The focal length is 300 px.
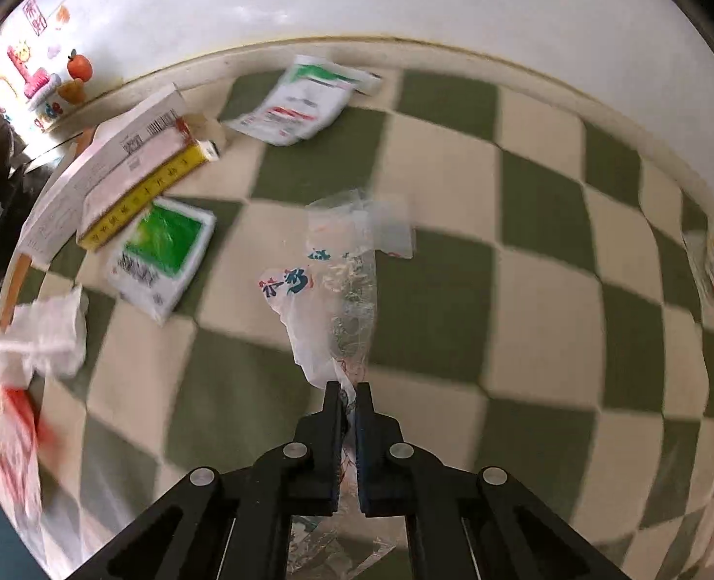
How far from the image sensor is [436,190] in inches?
6.93

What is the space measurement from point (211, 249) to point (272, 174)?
0.064m

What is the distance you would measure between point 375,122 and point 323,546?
0.266 metres

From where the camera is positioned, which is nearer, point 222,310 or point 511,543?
point 511,543

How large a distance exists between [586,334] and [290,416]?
0.178 metres

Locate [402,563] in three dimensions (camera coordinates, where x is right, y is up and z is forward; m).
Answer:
(0.026, -0.138, 0.105)

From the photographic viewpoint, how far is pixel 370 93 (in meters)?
0.205

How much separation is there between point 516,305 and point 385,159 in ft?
0.396

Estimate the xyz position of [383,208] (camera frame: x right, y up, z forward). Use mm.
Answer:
(15, 48, 172)

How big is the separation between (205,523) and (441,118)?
25.3cm

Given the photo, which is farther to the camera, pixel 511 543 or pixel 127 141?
pixel 127 141

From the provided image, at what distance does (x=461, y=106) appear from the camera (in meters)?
0.198

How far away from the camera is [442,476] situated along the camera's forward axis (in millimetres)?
61

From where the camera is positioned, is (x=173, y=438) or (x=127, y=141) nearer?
(x=173, y=438)

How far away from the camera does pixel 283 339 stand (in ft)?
0.486

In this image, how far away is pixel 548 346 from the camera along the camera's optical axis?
14.3 cm

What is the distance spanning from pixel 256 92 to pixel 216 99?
4.5 cm

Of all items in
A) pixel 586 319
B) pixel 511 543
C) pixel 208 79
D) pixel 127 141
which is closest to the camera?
pixel 511 543

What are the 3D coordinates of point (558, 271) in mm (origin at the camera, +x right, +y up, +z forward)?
(126, 14, 158)

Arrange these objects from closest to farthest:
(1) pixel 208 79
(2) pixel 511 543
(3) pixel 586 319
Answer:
(2) pixel 511 543, (3) pixel 586 319, (1) pixel 208 79

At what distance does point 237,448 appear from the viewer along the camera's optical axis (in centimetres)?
12.8

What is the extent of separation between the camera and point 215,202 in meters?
0.184

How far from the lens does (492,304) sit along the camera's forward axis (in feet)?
0.501
